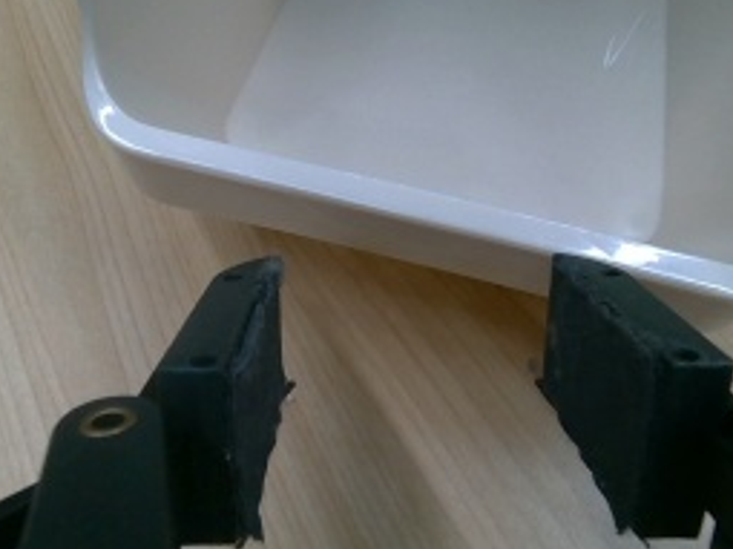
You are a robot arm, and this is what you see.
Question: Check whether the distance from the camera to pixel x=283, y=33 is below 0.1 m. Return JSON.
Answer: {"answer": false}

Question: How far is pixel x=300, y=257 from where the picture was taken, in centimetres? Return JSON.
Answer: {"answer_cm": 16.5}

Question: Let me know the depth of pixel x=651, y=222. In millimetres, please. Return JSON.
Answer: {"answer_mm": 176}

